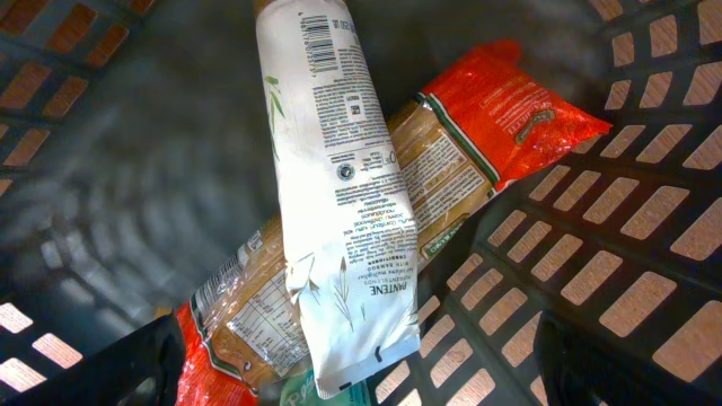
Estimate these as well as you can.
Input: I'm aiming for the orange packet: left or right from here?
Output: right
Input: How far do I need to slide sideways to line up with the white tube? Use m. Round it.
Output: 0.01 m left
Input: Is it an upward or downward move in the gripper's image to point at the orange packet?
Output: up
